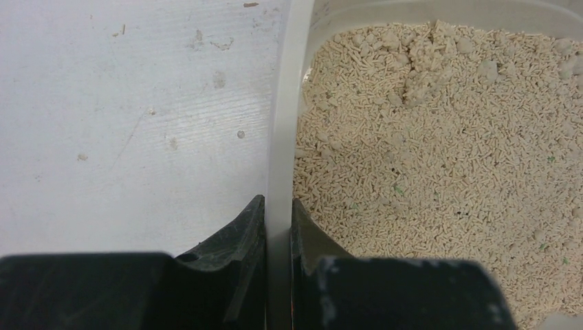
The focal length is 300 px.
Question: In terms of depth, which comes first from the camera: pixel x=102, y=64 or pixel x=379, y=130?
Answer: Pixel x=379, y=130 is closer to the camera.

Question: Give the depth of pixel x=236, y=67 relative to the camera. In centimetres, please.
Answer: Estimated at 25.3 centimetres.

Question: the depth at pixel x=81, y=25 in centimetres?
Answer: Somewhere near 24.4 centimetres.

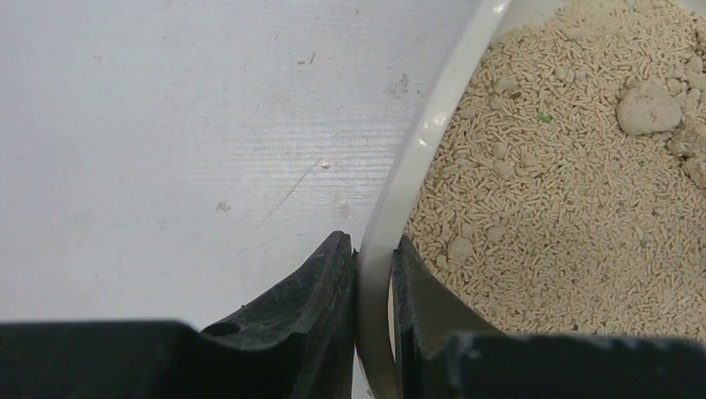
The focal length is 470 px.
Question: In terms of depth, which comes first from the camera: pixel x=132, y=273 or pixel x=613, y=219?
Answer: Pixel x=613, y=219 is closer to the camera.

Question: Give the depth of pixel x=199, y=246 relative to the camera. In centimetres, please.
Answer: Estimated at 30.8 centimetres.

Question: the depth at pixel x=200, y=77 in centimetres?
Answer: Somewhere near 31.3 centimetres.

